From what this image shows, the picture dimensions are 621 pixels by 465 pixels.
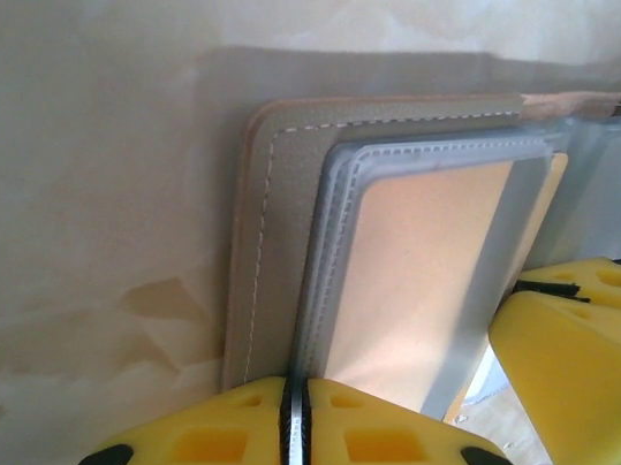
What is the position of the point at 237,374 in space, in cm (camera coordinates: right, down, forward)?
(-1.3, 2.6, 8.3)

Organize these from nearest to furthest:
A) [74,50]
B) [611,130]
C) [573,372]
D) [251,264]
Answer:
[74,50] → [251,264] → [573,372] → [611,130]

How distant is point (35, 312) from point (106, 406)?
23mm

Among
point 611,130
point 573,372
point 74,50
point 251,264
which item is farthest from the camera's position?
point 611,130

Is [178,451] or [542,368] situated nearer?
[178,451]

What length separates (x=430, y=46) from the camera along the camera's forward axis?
3.17 inches

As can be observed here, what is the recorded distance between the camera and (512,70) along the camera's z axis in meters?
0.097

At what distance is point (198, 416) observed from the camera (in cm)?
7.2

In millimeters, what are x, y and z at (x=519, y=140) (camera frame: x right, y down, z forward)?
(41, -18, 90)

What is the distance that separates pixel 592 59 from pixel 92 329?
12.6 cm

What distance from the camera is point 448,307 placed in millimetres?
104

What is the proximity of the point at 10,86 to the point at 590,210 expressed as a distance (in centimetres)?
13.9

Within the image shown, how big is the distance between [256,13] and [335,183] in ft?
0.086

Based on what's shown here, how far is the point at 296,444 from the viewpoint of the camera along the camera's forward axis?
0.307ft

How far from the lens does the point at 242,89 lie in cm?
6.4

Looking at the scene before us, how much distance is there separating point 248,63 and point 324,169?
0.062 ft

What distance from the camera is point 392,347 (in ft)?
0.324

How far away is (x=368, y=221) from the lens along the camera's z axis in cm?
7.6

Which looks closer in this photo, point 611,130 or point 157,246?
point 157,246

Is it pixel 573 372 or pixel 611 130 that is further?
pixel 611 130

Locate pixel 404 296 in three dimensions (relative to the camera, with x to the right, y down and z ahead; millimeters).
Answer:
(19, 13, 92)

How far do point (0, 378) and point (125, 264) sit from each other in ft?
0.077

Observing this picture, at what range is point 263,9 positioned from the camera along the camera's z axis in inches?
2.38
